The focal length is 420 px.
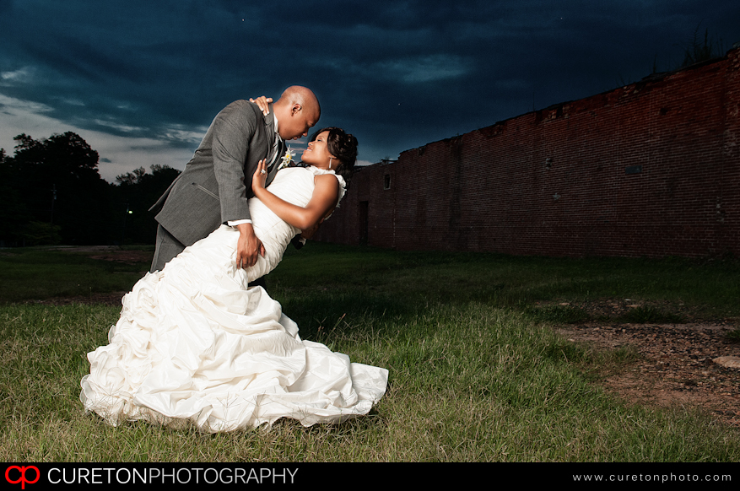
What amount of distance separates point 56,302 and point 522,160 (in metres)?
15.2

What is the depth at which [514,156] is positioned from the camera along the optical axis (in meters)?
16.8

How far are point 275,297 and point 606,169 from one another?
11.5 metres

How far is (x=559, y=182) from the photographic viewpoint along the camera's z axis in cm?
1480

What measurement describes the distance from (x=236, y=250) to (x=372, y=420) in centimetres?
117

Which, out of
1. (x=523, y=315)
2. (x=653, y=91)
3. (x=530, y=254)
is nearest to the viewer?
(x=523, y=315)

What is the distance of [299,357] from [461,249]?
18.1 m

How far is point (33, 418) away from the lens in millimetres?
2191

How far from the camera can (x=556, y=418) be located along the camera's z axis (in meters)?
2.32

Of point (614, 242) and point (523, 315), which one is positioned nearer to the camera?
point (523, 315)

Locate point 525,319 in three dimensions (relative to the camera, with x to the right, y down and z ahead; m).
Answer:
(1.85, 0.88, 5.01)

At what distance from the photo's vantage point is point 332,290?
8219 mm

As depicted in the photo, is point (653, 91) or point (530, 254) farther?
point (530, 254)

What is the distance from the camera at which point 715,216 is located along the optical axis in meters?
10.6

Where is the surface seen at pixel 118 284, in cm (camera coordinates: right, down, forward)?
(-577, 90, 963)

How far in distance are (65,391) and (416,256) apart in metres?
15.3

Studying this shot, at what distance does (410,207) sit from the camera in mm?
23844

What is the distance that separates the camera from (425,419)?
2156 mm

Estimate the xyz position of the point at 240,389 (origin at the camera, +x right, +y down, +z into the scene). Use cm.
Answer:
(-63, 70, 204)

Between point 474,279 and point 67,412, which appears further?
point 474,279

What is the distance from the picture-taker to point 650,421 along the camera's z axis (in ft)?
7.61

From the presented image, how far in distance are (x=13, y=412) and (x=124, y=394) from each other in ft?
2.42

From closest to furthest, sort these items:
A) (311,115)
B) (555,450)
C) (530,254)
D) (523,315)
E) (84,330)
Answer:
(555,450)
(311,115)
(84,330)
(523,315)
(530,254)
